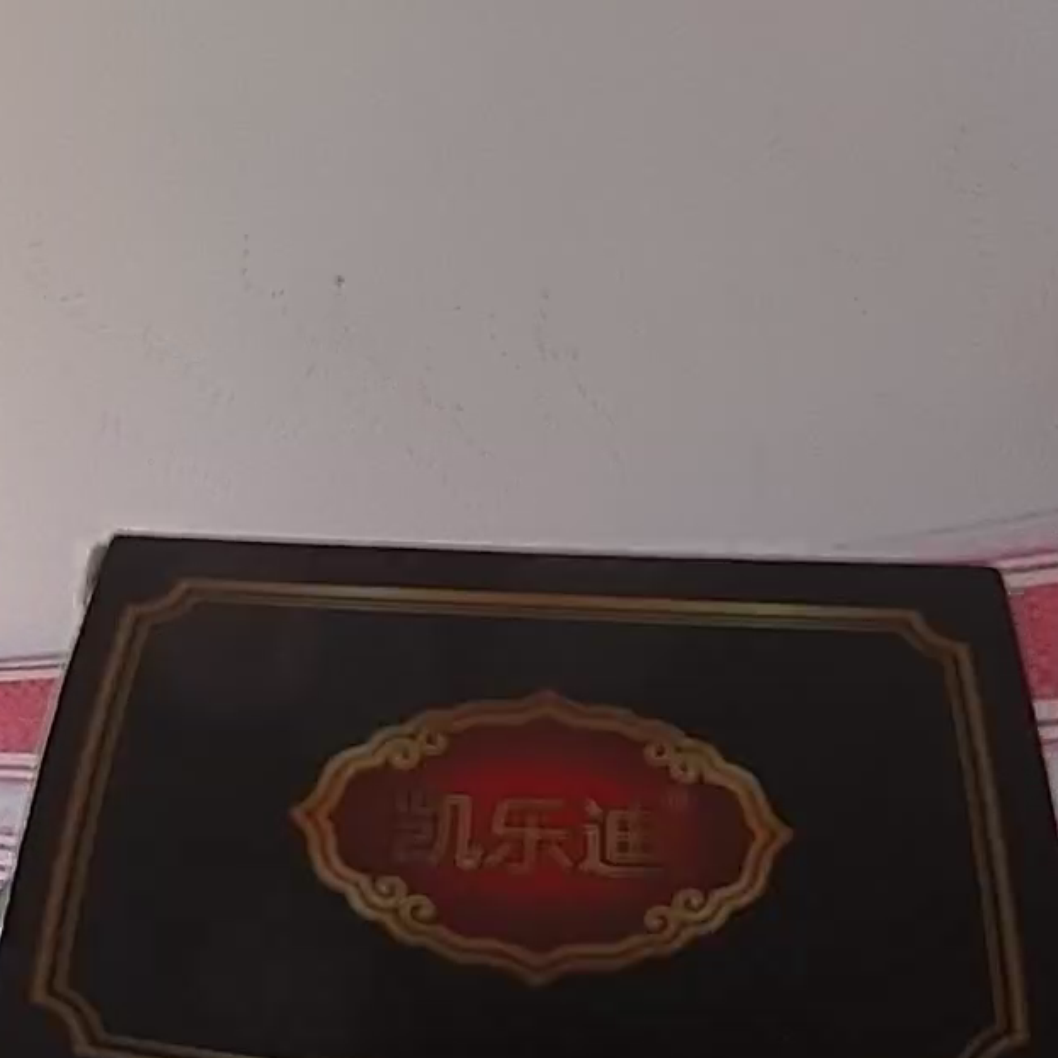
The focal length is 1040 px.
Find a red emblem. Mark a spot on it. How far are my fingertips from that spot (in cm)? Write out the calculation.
Where the fingertips would meet: pixel (540, 789), depth: about 12.9 cm
Red emblem: pixel (539, 834), depth: about 8.1 cm
Forward = object depth - fingertip depth = 8.1 - 12.9 = -4.8 cm
Right of the fingertips: about 0.0 cm
Down from the fingertips: about -1.0 cm
Total distance = sqrt(forward^2 + right^2 + down^2) = sqrt((-4.8)^2 + 0.0^2 + (-1.0)^2) = 4.9 cm
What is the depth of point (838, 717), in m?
0.09
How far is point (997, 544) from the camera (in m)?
0.33
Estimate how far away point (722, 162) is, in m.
0.29
